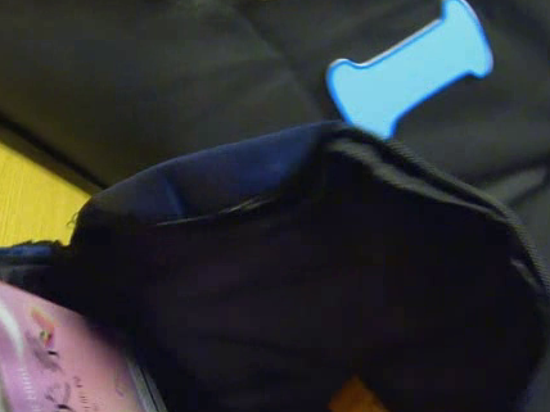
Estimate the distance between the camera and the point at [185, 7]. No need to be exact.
346 mm.
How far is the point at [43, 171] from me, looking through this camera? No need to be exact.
426 mm.
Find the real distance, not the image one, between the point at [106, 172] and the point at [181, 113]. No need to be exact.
138 mm.
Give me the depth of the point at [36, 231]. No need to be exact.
370 mm.
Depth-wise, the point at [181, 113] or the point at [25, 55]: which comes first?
The point at [25, 55].
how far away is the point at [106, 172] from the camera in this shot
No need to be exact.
481 mm.
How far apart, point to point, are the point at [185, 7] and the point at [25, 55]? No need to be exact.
164 mm.
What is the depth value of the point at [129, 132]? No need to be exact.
437 mm.
